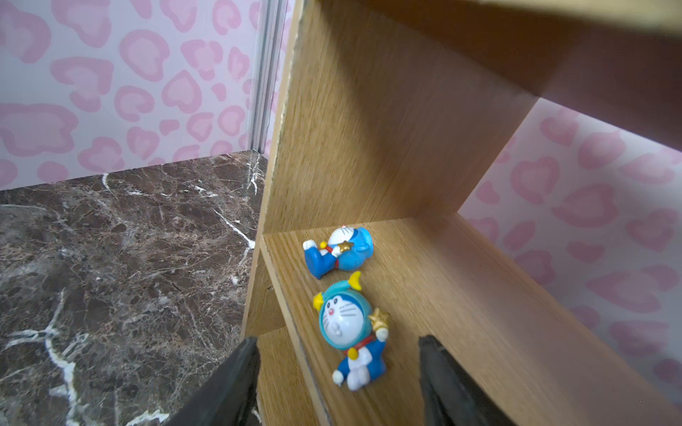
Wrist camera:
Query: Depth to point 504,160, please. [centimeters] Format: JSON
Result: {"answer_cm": 37}
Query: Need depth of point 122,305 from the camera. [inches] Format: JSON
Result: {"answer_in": 11}
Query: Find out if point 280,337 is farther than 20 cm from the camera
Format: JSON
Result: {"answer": true}
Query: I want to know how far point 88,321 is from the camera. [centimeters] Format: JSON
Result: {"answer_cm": 25}
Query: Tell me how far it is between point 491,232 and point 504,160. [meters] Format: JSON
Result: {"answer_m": 0.11}
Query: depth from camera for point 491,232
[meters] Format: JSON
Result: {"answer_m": 0.41}
